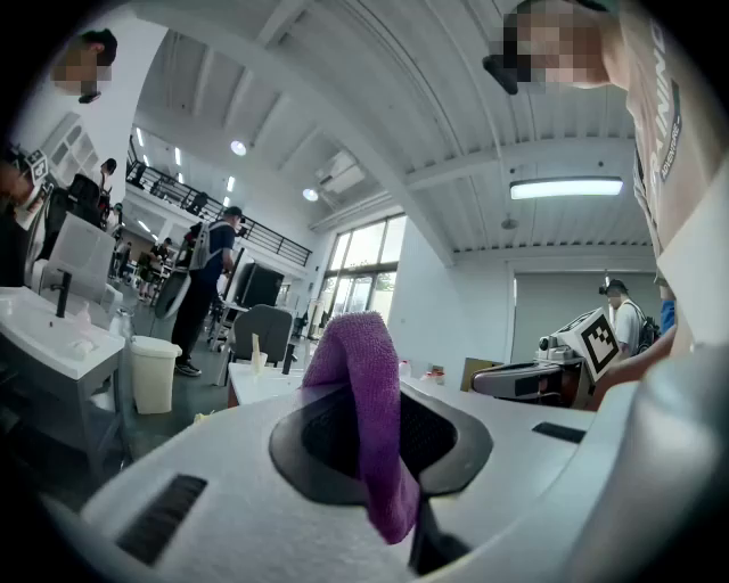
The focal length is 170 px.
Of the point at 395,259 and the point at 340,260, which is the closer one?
the point at 395,259

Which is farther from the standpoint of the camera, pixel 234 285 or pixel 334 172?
pixel 334 172

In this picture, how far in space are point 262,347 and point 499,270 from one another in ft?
11.78

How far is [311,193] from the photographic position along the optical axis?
540.4 centimetres

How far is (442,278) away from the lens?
10.979ft

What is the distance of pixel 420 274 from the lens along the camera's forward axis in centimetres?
370.2

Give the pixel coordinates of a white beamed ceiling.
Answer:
(375,103)

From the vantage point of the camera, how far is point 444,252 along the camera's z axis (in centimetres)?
280.7

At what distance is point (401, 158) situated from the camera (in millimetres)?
1628

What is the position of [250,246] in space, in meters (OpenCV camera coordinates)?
(-4.268, -1.707, 5.330)

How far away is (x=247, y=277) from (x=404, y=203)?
1.98 meters

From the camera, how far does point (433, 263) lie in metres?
3.58

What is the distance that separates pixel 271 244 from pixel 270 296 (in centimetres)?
538.2

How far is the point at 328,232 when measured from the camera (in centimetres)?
689.9

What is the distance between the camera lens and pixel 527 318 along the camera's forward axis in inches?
87.90

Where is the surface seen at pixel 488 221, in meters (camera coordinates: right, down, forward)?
(1.773, -1.099, 2.198)

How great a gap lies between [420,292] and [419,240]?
1313mm

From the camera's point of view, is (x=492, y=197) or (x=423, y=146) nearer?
(x=423, y=146)
